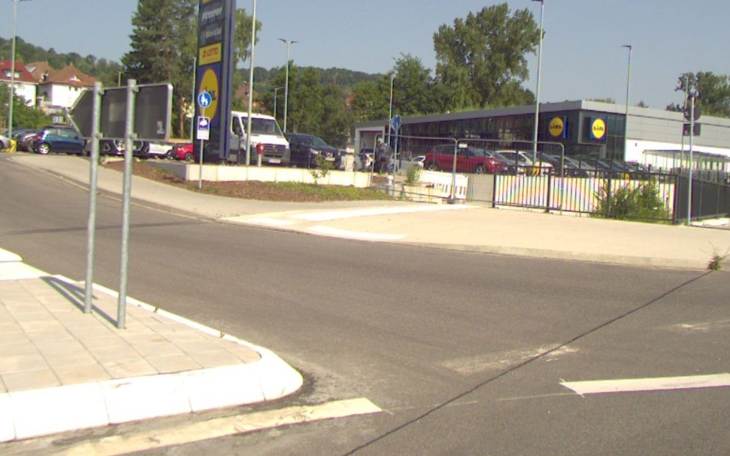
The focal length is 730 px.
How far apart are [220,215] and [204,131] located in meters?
9.91

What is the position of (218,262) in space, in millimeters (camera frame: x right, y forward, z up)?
(-2016, 9891, -447)

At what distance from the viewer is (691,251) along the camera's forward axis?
1318 cm

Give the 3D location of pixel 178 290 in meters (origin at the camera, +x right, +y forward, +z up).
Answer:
(-2.04, 7.88, -0.66)

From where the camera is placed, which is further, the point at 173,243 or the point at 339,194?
the point at 339,194

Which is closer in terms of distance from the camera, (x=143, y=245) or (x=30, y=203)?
(x=143, y=245)

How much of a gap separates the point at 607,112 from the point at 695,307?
205 feet

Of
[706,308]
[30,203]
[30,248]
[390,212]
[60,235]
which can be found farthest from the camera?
[390,212]

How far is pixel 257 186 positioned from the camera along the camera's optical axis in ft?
71.1

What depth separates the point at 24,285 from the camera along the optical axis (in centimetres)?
679

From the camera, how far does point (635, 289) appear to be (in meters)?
9.70

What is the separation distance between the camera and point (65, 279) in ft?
26.2

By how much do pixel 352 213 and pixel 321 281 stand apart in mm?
8045

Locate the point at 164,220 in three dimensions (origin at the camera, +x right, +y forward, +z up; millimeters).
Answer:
(-4040, 14454, 143)

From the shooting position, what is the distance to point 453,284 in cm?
938

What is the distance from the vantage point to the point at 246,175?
2305cm

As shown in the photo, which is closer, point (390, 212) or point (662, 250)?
point (662, 250)

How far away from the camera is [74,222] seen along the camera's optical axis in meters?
13.0

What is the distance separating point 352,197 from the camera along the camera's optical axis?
22559 millimetres

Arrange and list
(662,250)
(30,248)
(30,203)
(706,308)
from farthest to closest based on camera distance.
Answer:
1. (30,203)
2. (662,250)
3. (30,248)
4. (706,308)

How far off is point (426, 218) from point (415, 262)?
5.79 metres

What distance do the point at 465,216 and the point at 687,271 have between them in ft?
21.9

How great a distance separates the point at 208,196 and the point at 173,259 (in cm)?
902
